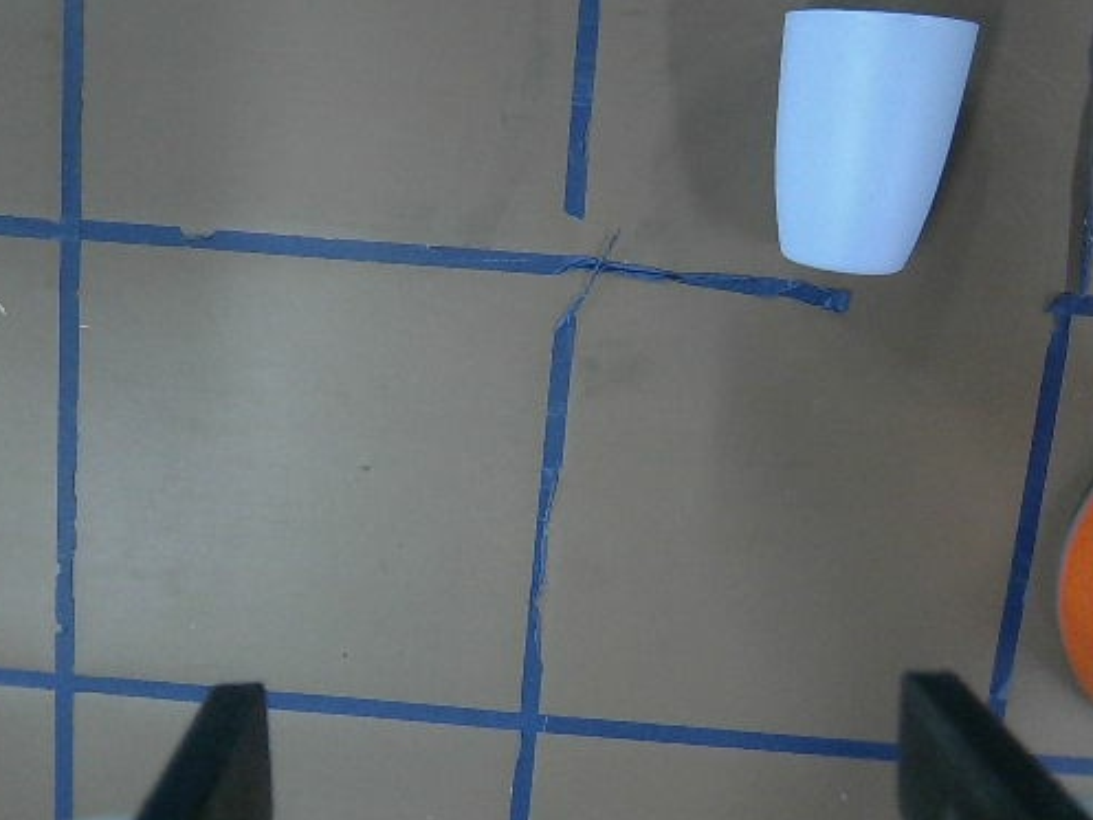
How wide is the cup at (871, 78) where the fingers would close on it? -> about 0.070 m
